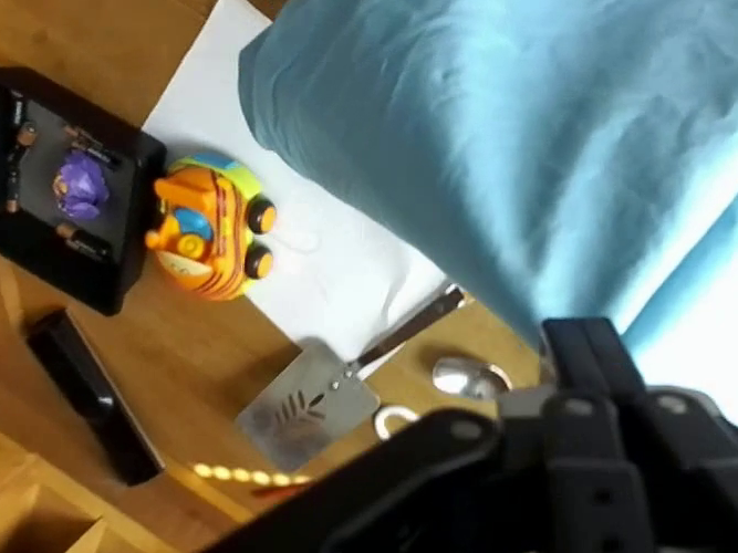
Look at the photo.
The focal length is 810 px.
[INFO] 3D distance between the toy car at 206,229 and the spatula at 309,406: 18.6 centimetres.
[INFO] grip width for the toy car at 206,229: 8.4 centimetres.
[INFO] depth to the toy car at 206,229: 62.4 centimetres.
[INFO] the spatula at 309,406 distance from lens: 71.0 centimetres.
